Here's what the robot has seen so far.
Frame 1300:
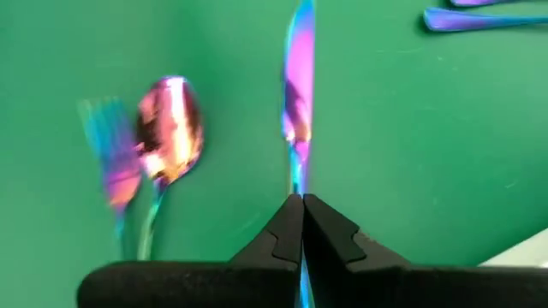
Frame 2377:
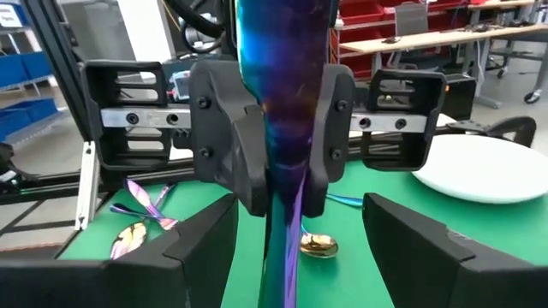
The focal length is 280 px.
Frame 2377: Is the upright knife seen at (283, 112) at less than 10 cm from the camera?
yes
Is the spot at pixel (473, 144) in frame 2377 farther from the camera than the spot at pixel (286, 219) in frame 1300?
yes
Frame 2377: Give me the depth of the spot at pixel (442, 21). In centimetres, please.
roughly 340.4 cm
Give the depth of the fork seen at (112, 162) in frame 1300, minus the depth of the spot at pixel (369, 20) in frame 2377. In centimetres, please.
-309.6 cm
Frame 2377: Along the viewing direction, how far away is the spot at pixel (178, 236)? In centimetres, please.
roughly 6.8 cm
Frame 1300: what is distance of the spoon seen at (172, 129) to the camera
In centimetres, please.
roughly 15.9 cm
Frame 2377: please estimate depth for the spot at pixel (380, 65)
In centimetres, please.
roughly 283.1 cm
